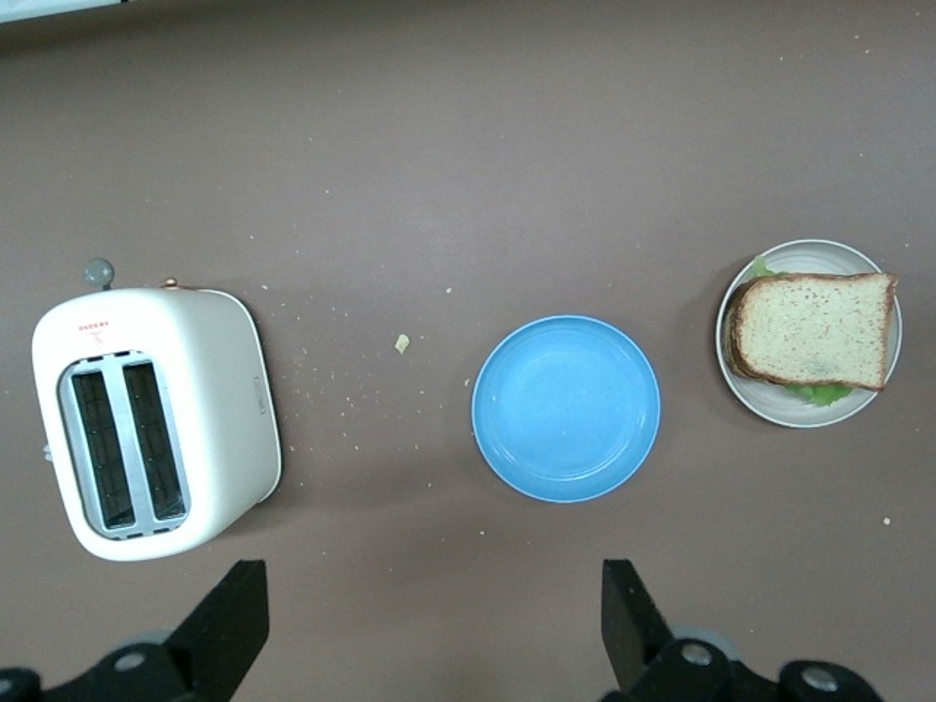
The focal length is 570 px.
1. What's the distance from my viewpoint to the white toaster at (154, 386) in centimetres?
47.0 cm
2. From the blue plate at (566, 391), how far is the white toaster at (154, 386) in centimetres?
39.5 cm
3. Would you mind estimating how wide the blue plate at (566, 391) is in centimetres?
19.9 cm
